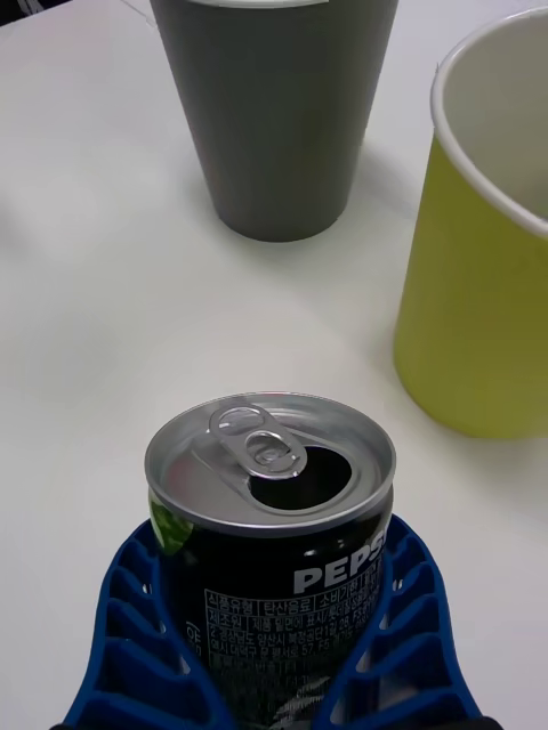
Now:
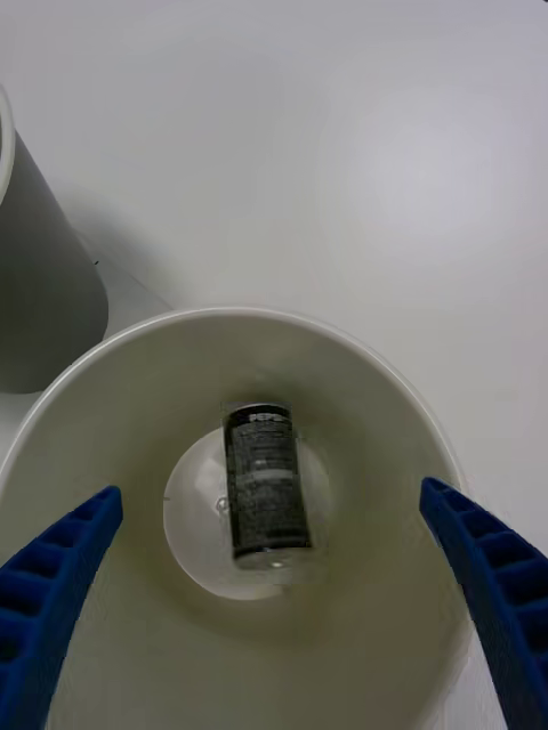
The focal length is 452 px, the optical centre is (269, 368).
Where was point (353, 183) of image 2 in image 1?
out of view
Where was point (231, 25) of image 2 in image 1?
[457, 30]
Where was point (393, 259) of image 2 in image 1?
out of view
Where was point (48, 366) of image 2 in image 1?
[317, 197]
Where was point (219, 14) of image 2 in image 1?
[447, 23]
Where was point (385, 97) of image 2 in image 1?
out of view
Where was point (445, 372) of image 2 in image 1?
out of view
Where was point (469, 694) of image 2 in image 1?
out of view
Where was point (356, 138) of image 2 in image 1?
out of view
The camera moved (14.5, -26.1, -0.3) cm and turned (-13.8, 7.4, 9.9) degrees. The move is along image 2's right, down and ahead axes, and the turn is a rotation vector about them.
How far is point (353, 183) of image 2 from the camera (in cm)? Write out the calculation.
In image 1: out of view, so can't triangulate
Depth by eye ~ 48.9 cm
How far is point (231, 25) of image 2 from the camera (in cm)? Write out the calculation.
In image 1: (457, 30)
Lens distortion: too large to triangulate
Depth by eye ~ 54.3 cm
